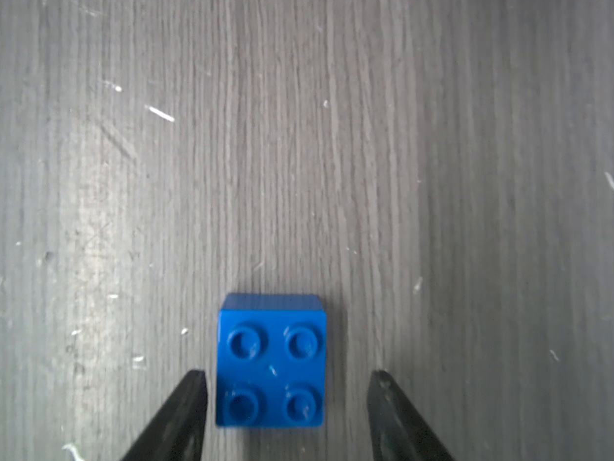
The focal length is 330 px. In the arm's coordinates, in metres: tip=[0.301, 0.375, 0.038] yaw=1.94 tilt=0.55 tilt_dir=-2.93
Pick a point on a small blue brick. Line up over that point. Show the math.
Small blue brick: at (271, 359)
Going straight down, the gripper lands at: (299, 386)
Error right in the picture: about -0.009 m
Error up in the picture: about 0.008 m
Picture right, in the arm's axes = (cos(yaw), sin(yaw)) = (cos(1.94), sin(1.94)) = (-0.361, 0.933)
Picture up, in the arm's axes = (-sin(yaw), cos(yaw)) = (-0.933, -0.361)
Move = error right * picture right + error up * picture up = -0.009 * (-0.361, 0.933) + 0.008 * (-0.933, -0.361) = (-0.004, -0.011) m
Target = tip + move = (0.301, 0.375) + (-0.004, -0.011) = (0.297, 0.364) m
Distance to move = sqrt((-0.004)^2 + (-0.011)^2) = 0.012 m
Lined up already (within 0.02 m)? 0.012 < 0.02, so yes
